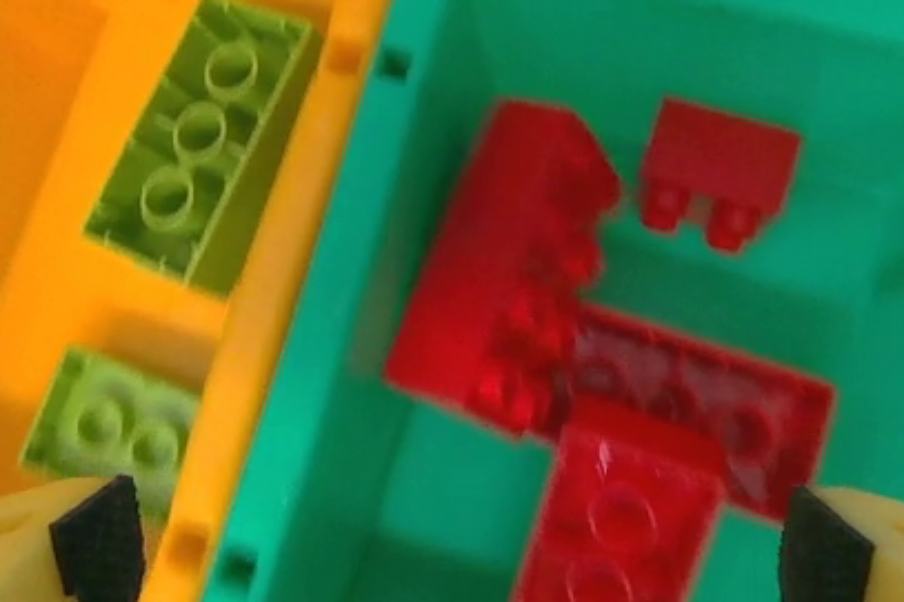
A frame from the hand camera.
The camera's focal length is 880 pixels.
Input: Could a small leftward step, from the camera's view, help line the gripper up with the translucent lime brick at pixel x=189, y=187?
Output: Yes
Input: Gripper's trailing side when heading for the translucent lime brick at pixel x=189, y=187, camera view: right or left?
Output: Right
